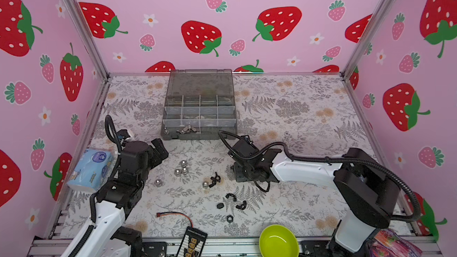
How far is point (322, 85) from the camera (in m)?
1.200
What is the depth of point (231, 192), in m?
0.874
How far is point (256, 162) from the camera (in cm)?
71.1
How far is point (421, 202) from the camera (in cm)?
82.2
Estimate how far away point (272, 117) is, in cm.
108.6
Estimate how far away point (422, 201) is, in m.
0.821
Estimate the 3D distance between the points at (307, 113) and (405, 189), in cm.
70.0
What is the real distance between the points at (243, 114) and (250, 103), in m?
0.069
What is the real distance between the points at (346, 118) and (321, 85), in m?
0.201
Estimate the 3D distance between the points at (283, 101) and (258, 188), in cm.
47.4
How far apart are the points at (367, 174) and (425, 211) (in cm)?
52.2
